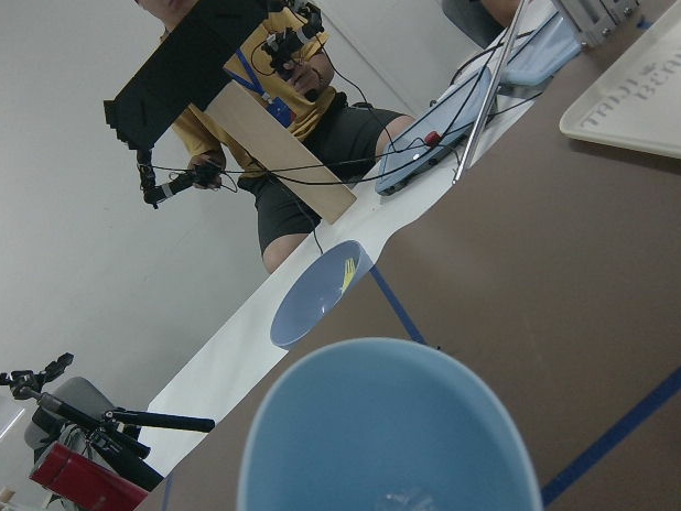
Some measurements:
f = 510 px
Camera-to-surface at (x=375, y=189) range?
108.0 cm
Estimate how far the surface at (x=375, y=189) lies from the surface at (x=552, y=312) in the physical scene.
73.6 cm
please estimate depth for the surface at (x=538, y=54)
91.7 cm
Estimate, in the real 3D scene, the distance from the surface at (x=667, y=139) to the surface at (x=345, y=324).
36.6 cm
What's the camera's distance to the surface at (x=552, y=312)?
37.1 cm
